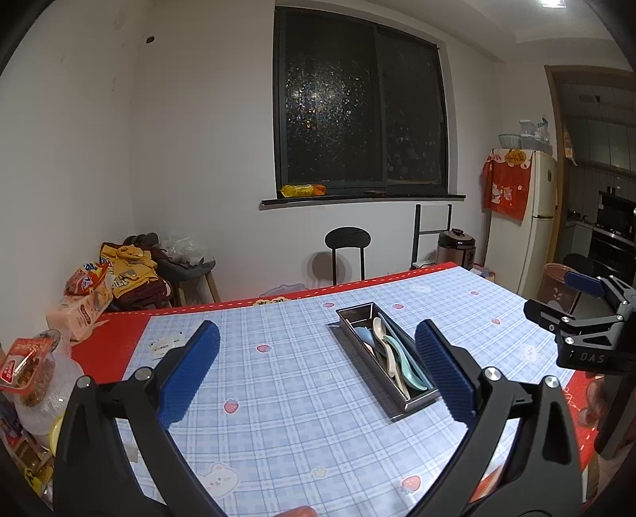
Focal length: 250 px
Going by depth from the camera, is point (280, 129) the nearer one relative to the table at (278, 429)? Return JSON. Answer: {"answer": false}
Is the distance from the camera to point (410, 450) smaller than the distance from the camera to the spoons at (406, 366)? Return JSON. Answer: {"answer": true}
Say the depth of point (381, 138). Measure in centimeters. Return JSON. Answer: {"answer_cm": 152}
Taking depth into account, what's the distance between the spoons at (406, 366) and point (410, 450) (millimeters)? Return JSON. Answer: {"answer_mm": 159}
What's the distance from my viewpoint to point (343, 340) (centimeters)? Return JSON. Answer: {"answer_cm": 49}
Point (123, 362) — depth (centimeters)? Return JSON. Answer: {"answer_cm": 37}
